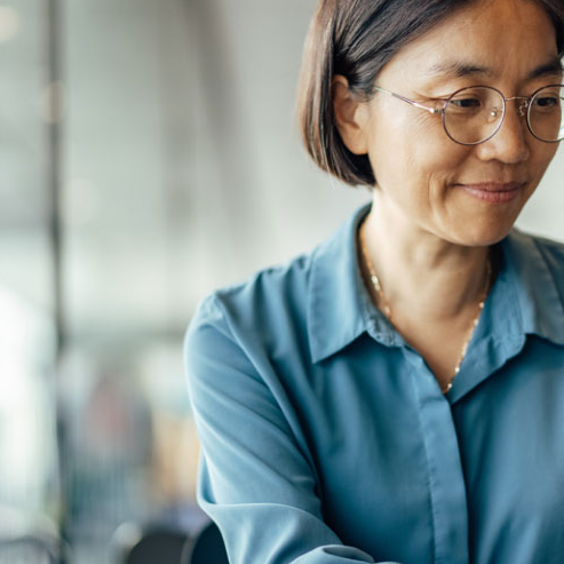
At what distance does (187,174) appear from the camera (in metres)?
6.59

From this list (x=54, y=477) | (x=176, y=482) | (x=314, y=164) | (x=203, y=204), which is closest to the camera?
(x=314, y=164)

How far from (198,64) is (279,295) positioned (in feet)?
16.6

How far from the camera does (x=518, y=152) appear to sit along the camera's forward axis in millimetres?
1214

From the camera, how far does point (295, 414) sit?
1.26m

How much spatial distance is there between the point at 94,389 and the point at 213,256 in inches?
168

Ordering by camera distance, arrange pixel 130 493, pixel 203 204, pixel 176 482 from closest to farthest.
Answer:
pixel 130 493, pixel 176 482, pixel 203 204

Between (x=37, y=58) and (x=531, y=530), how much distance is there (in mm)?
2214

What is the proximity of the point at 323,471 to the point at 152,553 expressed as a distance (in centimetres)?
45

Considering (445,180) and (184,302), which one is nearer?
(445,180)

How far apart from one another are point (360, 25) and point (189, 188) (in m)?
5.44

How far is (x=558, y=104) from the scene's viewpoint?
126cm

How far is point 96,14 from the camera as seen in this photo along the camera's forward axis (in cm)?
388

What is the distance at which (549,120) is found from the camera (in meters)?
1.25

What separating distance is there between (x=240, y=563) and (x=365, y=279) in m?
0.44

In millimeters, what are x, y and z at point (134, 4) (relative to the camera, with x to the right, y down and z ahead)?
(-557, -1050, 4508)

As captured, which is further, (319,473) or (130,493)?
(130,493)

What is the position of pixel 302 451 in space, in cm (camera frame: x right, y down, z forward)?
(2, 18, 124)

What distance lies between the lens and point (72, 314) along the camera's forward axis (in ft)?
11.7

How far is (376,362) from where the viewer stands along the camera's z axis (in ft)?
4.29

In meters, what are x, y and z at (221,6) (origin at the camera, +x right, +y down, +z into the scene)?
(-0.29, -1.33, 5.72)

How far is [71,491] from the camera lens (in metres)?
3.48
